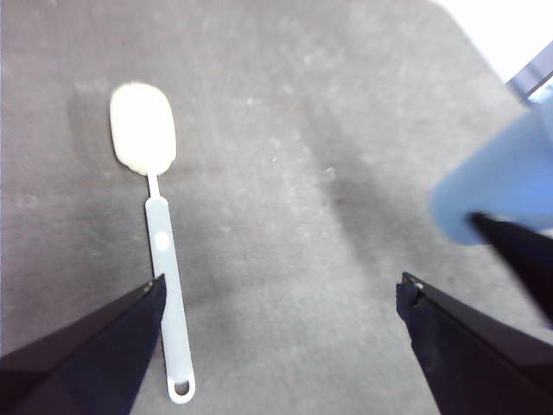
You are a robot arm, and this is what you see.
Figure out if the end effector must move up or down in its own image frame to point at the blurred cup at pixel x=511, y=177.
A: up
B: down
A
Lateral shift needed to align the end effector with the blurred cup at pixel x=511, y=177?
A: right by 12.4 centimeters
B: left by 12.4 centimeters
A
Moving forward 30 centimeters along where it's aimed, does the hand stay short of the brush at pixel x=164, y=258?
A: No
B: Yes
A
What is the lateral distance, with direction, from the gripper tips to the brush at pixel x=164, y=258?
A: left by 9.8 centimeters
B: right by 9.8 centimeters
A
What's the approach distance from the fingertips to the blurred cup at pixel x=511, y=177?
A: 9.2 centimeters
B: 19.5 centimeters
A
